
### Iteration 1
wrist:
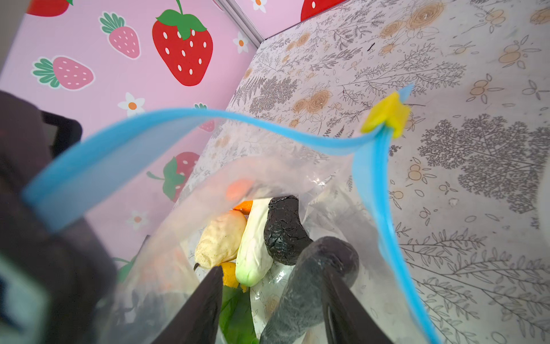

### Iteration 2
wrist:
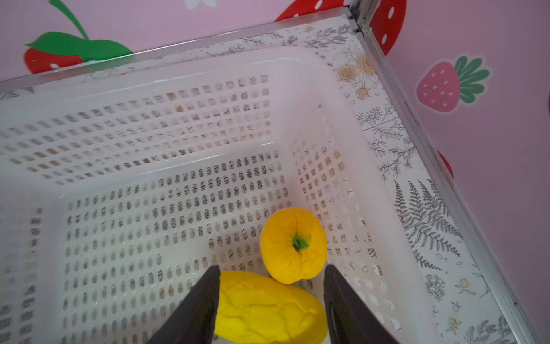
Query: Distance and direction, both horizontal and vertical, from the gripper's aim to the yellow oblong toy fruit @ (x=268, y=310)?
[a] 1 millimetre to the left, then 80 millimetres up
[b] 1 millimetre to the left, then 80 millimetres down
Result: [b] 1 millimetre to the left, then 80 millimetres down
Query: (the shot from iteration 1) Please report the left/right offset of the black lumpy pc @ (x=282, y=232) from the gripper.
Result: 13 millimetres to the right
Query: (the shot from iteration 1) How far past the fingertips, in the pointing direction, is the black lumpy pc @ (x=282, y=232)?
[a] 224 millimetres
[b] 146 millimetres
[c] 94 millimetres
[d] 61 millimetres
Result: [c] 94 millimetres
